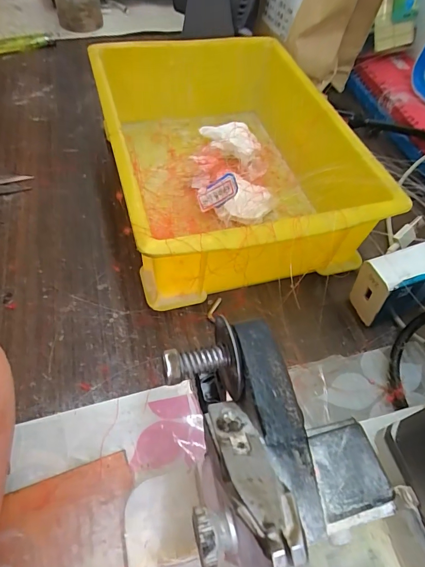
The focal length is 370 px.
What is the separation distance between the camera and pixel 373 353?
254mm

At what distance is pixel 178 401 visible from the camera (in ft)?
0.739

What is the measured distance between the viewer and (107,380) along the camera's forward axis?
23.1 cm

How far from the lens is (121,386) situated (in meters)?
0.230

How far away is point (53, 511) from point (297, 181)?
12.02 inches

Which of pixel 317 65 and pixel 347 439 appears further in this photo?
pixel 317 65

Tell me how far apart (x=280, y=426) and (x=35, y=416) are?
17.7 centimetres

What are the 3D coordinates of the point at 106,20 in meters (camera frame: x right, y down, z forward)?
(-0.156, -0.387, 0.543)

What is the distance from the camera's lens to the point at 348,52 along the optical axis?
1.381ft

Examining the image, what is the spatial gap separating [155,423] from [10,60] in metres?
0.453

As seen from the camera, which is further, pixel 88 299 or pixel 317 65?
pixel 317 65

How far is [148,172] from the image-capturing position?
0.332 m

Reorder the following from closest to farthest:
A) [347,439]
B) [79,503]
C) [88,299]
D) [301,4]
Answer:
[347,439]
[79,503]
[88,299]
[301,4]

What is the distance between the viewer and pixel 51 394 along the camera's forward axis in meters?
0.223

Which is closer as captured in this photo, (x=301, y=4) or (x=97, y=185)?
(x=97, y=185)

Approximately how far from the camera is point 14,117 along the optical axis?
14.69 inches

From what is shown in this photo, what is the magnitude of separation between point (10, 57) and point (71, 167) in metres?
0.218

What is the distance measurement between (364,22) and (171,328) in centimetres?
39.2

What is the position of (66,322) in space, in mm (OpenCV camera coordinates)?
(-99, 26, 251)

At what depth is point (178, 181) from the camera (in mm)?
334

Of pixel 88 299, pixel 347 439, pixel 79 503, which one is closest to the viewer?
pixel 347 439

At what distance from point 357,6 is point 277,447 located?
1.459 feet

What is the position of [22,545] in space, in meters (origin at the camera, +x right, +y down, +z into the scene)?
(-0.091, 0.126, 0.177)
